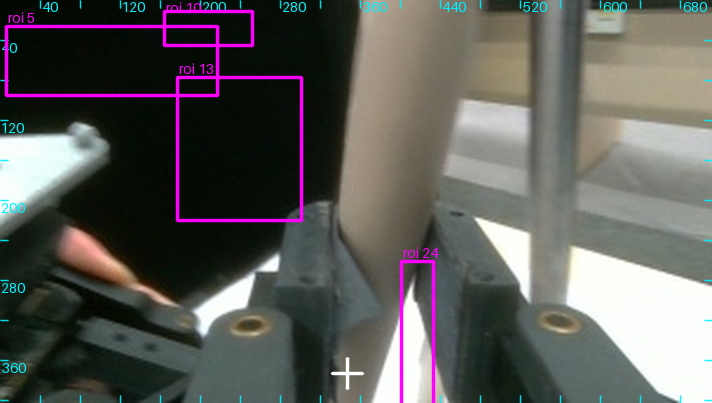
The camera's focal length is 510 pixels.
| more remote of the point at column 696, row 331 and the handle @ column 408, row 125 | The point at column 696, row 331. |
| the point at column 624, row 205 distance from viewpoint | 165.3 cm. |
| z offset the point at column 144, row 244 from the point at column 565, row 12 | 65.3 cm. |
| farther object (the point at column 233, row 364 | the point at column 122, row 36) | The point at column 122, row 36. |
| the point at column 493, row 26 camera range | 167.6 cm. |
